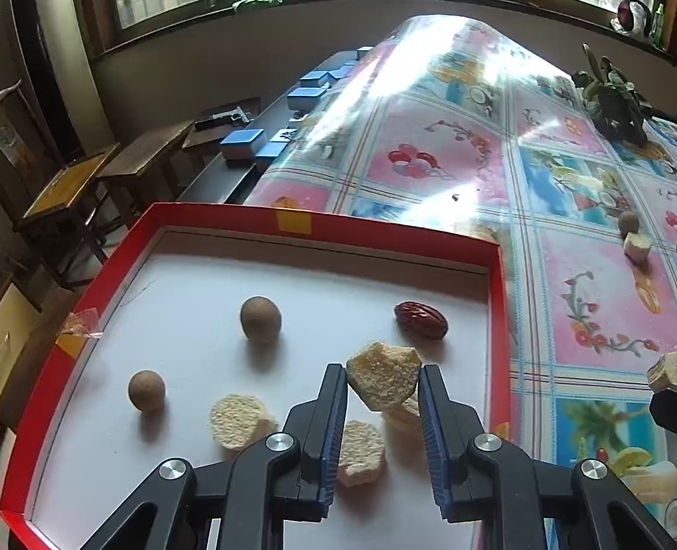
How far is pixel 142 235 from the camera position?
250mm

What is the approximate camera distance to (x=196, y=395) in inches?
7.07

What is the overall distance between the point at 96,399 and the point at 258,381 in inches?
4.54

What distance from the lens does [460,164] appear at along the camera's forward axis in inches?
12.45

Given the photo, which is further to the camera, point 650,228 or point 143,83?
point 143,83

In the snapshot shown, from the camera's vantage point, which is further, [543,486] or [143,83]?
[143,83]

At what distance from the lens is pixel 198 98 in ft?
4.563

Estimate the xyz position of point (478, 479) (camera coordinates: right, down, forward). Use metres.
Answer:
(0.030, 0.046, 0.065)

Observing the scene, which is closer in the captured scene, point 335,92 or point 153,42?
point 335,92

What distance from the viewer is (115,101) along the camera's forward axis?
4.639 ft

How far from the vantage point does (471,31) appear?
440 mm

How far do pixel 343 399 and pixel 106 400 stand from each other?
0.558ft

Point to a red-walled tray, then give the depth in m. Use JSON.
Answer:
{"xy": [322, 231], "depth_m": 0.238}

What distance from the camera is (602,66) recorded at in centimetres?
37.4

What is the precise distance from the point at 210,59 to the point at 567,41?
1.407 m

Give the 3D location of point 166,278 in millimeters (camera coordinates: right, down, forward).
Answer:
(-127, 1, 240)

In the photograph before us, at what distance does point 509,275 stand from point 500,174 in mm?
135

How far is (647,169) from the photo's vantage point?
314 mm
